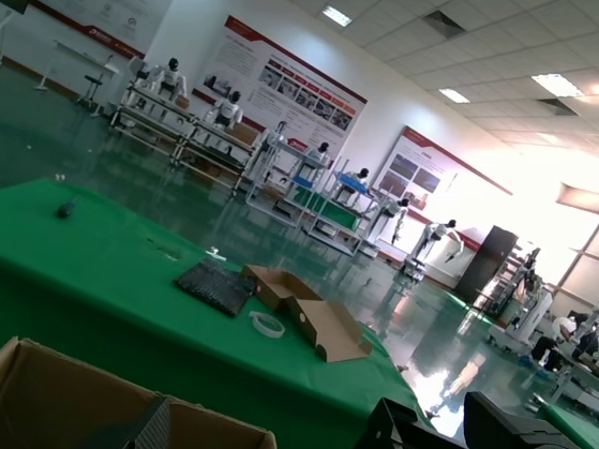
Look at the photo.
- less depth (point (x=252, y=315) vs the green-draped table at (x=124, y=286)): the green-draped table at (x=124, y=286)
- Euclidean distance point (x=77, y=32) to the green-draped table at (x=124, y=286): 737.6 centimeters
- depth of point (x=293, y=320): 118.1 centimeters
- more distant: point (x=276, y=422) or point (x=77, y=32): point (x=77, y=32)
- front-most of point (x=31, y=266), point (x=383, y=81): point (x=31, y=266)
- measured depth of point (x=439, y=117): 822.1 centimeters
